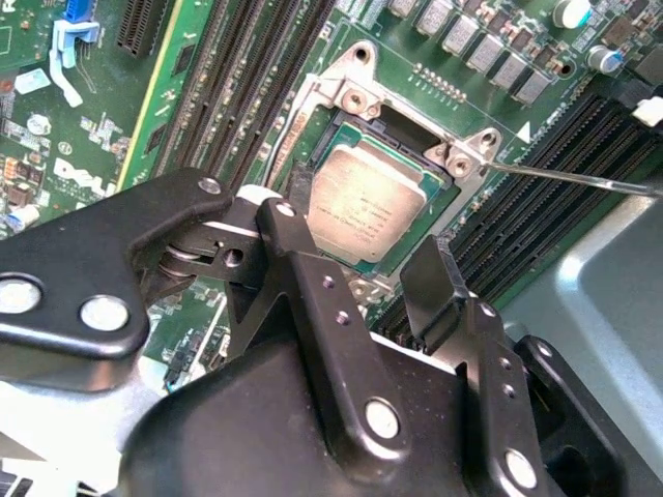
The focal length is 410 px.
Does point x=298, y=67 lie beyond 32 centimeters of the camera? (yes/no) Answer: no
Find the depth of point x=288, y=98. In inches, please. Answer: Around 5.8 inches.
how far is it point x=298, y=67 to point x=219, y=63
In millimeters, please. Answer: About 27 millimeters.
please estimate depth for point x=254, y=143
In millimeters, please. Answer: Looks like 154 millimeters.
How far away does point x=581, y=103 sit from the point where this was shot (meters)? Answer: Point x=581, y=103 sits about 0.141 meters away.
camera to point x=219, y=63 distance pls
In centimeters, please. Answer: 13.9 centimeters.
